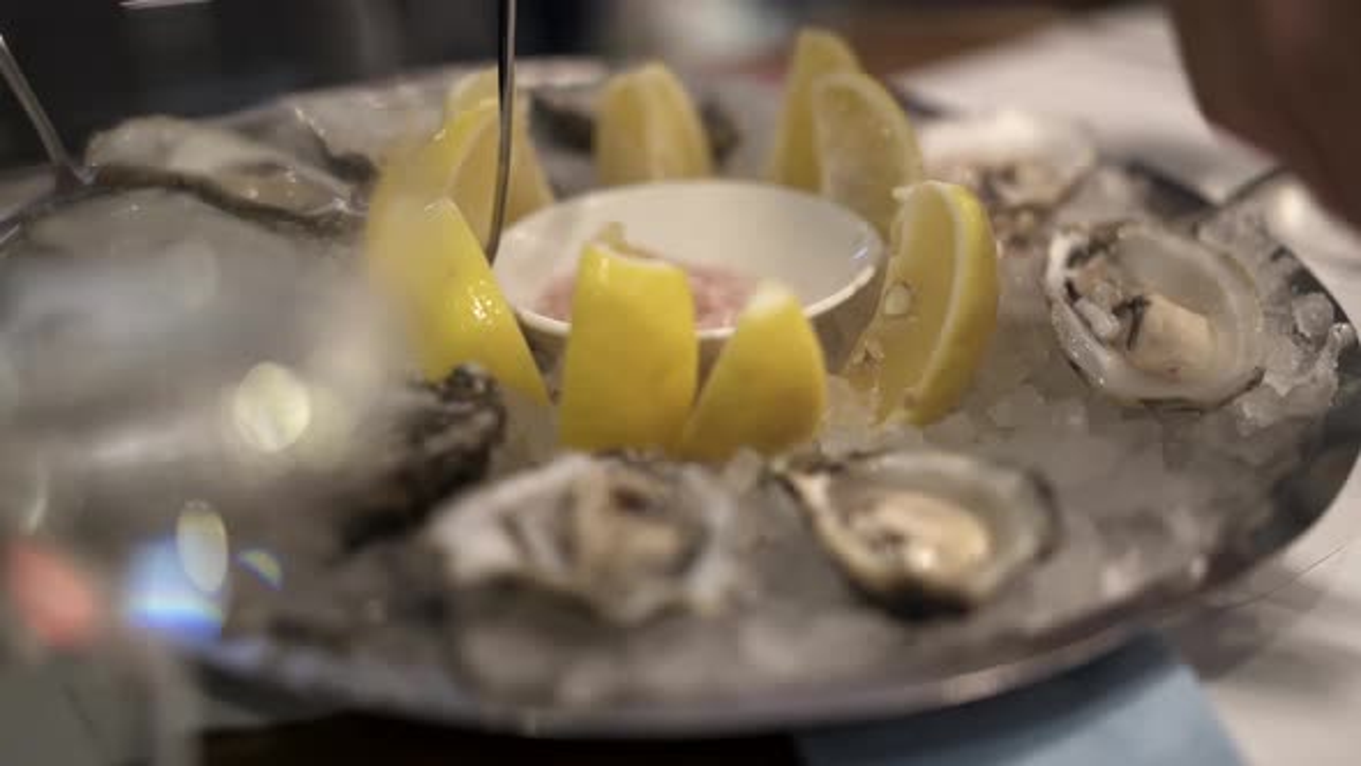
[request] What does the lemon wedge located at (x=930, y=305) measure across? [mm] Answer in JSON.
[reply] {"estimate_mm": 36}
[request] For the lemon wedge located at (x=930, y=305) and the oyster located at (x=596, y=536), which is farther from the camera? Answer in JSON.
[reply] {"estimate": "lemon wedge"}
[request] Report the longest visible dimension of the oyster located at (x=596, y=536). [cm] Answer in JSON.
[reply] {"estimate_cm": 7.6}
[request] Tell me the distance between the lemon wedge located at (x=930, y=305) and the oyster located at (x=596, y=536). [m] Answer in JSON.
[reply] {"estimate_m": 0.157}
